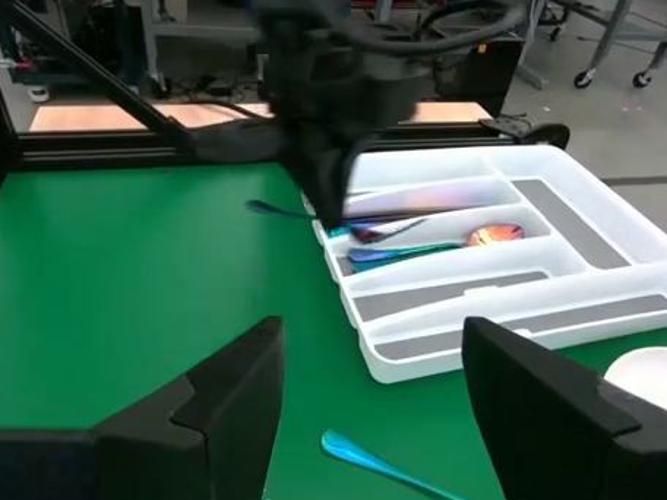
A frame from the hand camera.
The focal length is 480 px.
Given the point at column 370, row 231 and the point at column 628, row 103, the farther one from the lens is the point at column 628, row 103.
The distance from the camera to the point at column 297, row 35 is 30.4 cm.
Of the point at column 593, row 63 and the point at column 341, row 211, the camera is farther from the point at column 593, row 63.
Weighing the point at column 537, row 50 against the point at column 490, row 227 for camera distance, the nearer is the point at column 490, row 227.
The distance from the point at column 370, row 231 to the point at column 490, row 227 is 14.2 cm.
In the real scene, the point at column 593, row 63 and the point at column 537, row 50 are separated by 66.2 cm, point to point.
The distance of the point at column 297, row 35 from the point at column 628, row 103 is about 370.7 cm.
